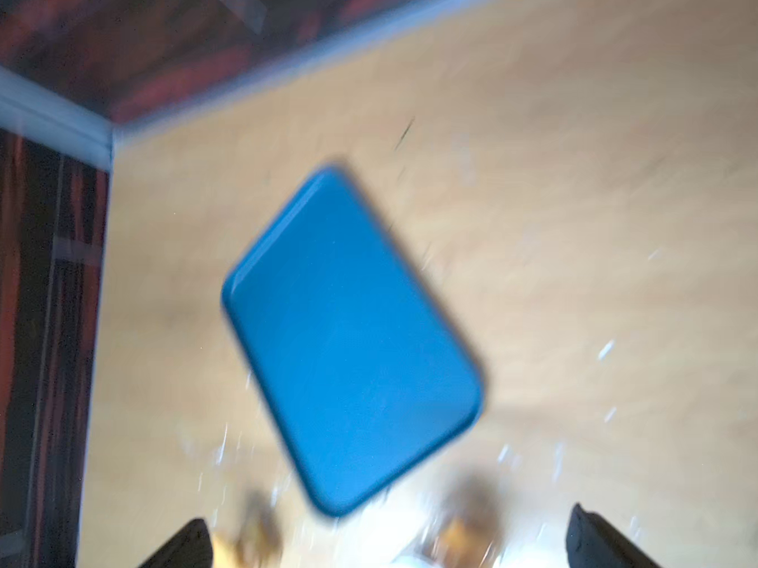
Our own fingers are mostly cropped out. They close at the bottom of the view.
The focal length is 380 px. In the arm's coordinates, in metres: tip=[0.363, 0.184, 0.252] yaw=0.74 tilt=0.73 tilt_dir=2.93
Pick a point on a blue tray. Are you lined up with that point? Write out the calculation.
Blue tray: at (366, 375)
Spot straight below the gripper: (522, 420)
Error right in the picture: about -0.147 m
Error up in the picture: about 0.031 m
Picture right, in the arm's axes = (cos(yaw), sin(yaw)) = (cos(0.74), sin(0.74)) = (0.738, 0.674)
Picture up, in the arm's axes = (-sin(yaw), cos(yaw)) = (-0.674, 0.738)
Move = error right * picture right + error up * picture up = -0.147 * (0.738, 0.674) + 0.031 * (-0.674, 0.738) = (-0.129, -0.076) m
New position = tip + move = (0.363, 0.184) + (-0.129, -0.076) = (0.234, 0.108) m
Length of the move = sqrt((-0.129)^2 + (-0.076)^2) = 0.150 m
Lined up (within 0.02 m)? 0.150 >= 0.02, so no
